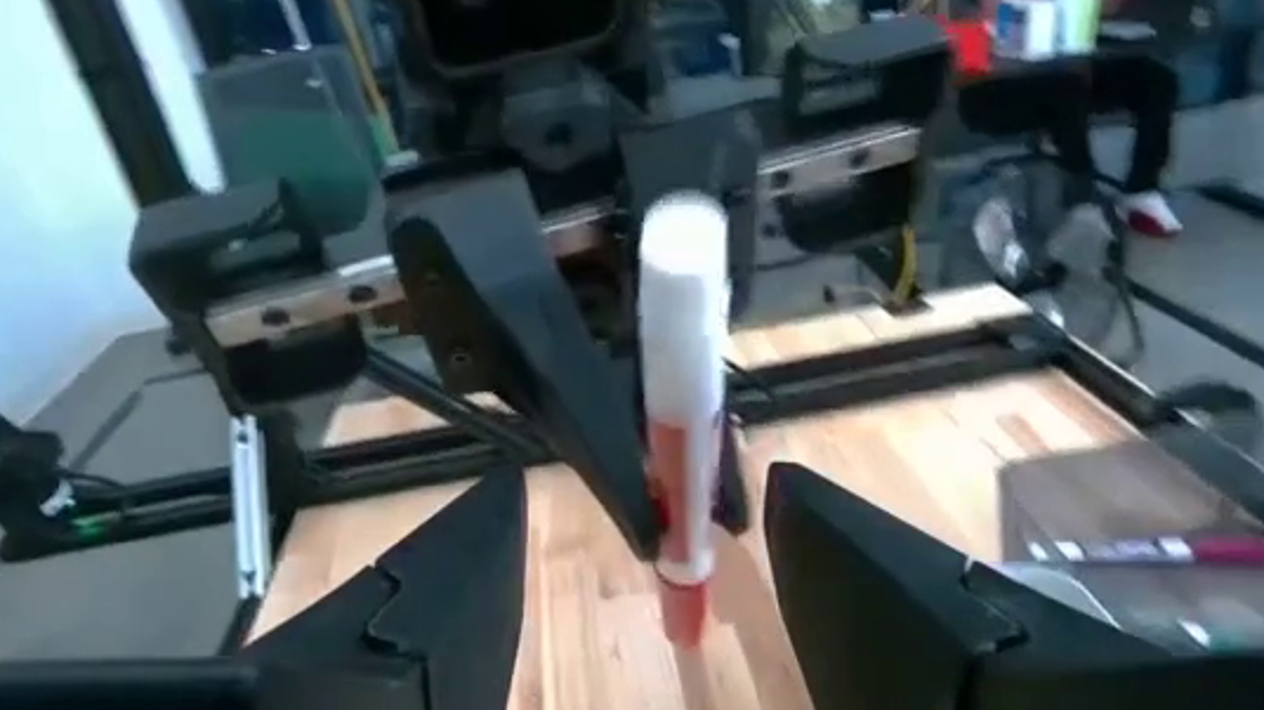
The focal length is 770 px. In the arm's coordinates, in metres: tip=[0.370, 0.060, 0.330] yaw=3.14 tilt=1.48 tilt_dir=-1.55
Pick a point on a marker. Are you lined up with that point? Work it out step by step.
Marker: pixel (680, 388)
Where the gripper would land, going straight down: (653, 493)
Gap right in the picture ≈ 0.006 m
Gap up in the picture ≈ -0.008 m (measured in the arm's xy plane; from this camera angle, the point appears above the landing spot)
Picture right, in the arm's axes = (cos(yaw), sin(yaw)) = (cos(3.14), sin(3.14)) = (-1.000, 0.002)
Picture up, in the arm's axes = (-sin(yaw), cos(yaw)) = (-0.002, -1.000)
Move = gap right * picture right + gap up * picture up = 0.006 * (-1.000, 0.002) + (-0.008) * (-0.002, -1.000) = (-0.006, 0.008) m
Target = tip + move = (0.370, 0.060) + (-0.006, 0.008) = (0.364, 0.068) m
Length of the move = sqrt((-0.006)^2 + 0.008^2) = 0.010 m
Lined up (within 0.02 m)? 0.010 < 0.02, so yes
